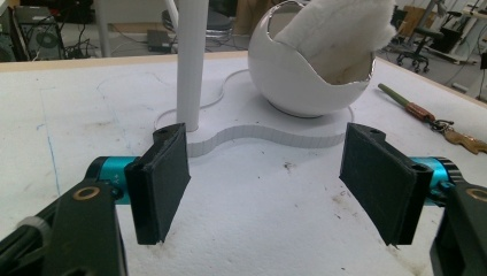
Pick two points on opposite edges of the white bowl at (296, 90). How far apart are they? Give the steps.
Real size ≈ 12.5 cm
Edge pixels: (253, 32), (354, 101)
Size in pixels = √((354 - 253)² + (101 - 32)²) = 122 px
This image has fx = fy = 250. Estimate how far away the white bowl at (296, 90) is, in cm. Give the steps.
Distance = focal length · real size / size in pixels = 250 · 12.5 / 122 = 25.6 cm
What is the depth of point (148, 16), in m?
2.051
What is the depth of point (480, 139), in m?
0.359
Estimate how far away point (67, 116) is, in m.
0.232
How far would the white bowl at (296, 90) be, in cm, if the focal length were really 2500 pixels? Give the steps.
Distance = focal length · real size / size in pixels = 2500 · 12.5 / 122 = 256.1 cm
